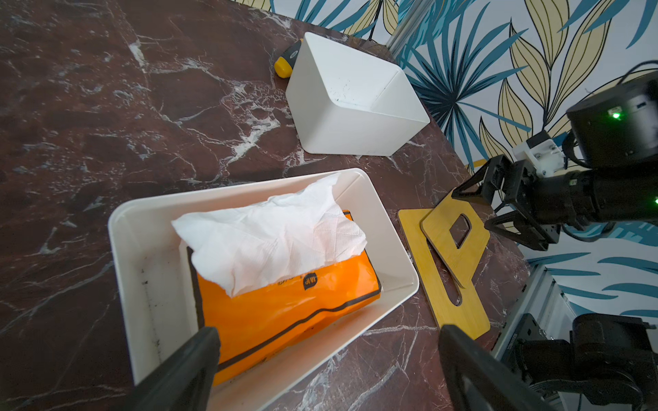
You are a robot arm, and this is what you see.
<question>What distance is the box @ column 357, row 110 from the camera at? Measure in cm. Number only.</question>
<answer>29.7</answer>
<question>How wide should I open the fingers to get around the box @ column 357, row 110? Measure in cm. Number only.</question>
<answer>22.7</answer>
<question>Checking: how far is the box @ column 357, row 110 from the tissue paper @ column 257, row 244? Measure in cm. Number only.</question>
<answer>21.3</answer>
